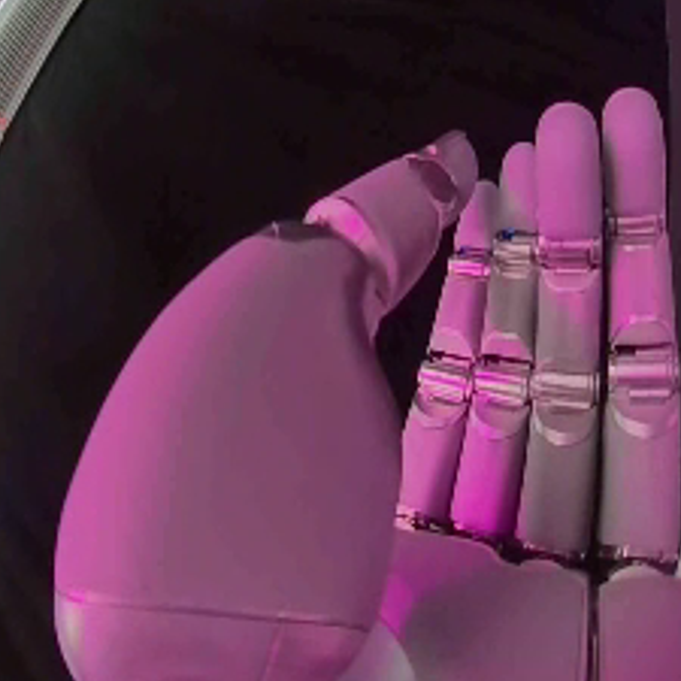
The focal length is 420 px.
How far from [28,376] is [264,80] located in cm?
73.0

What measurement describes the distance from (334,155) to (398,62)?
7.36 inches

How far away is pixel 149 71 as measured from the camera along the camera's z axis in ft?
2.738

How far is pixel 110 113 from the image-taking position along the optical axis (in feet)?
2.777

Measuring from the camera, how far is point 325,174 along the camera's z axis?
67.1 cm

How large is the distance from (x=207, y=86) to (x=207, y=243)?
0.966 ft

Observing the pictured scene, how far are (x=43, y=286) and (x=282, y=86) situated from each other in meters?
0.650

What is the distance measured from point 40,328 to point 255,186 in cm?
56.8

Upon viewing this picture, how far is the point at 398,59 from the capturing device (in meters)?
0.666

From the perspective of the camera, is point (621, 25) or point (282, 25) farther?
point (282, 25)

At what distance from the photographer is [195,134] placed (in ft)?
2.492

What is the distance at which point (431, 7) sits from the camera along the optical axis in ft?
2.171

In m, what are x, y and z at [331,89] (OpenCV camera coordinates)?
(-0.020, -0.365, 0.693)

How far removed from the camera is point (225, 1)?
31.73 inches

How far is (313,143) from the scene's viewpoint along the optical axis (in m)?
0.687

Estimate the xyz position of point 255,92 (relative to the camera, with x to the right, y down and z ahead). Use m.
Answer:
(-0.171, -0.385, 0.738)

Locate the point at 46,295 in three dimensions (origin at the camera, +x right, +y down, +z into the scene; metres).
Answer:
(-0.667, -0.068, 0.803)

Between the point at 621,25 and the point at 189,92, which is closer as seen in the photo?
the point at 621,25

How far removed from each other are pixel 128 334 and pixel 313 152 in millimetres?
435

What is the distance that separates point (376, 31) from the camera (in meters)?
0.686
